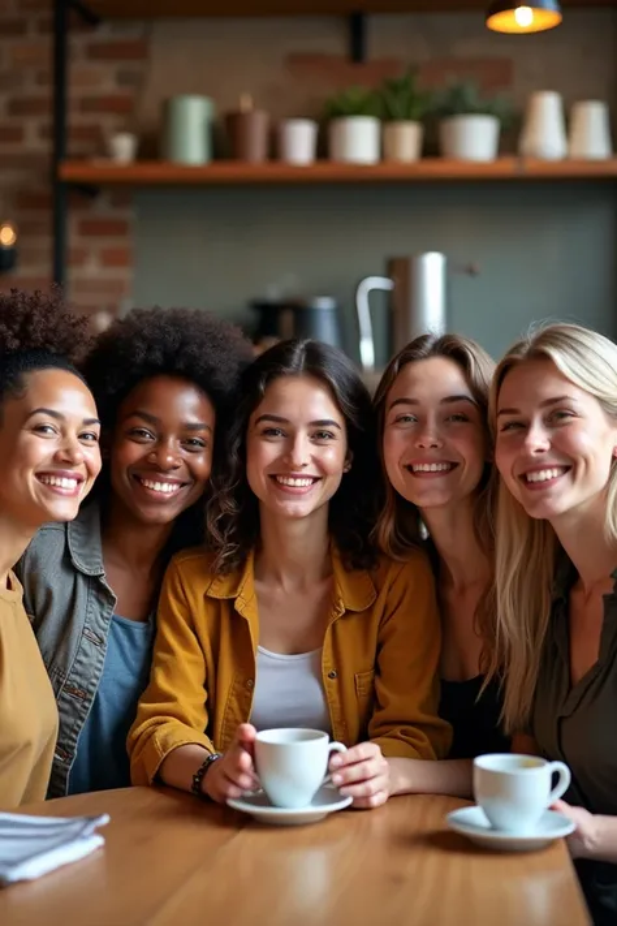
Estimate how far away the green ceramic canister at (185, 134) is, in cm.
403.9
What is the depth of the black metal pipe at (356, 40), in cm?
414.8
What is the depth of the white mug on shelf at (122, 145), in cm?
407.8
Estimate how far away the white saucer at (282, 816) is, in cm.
146.4
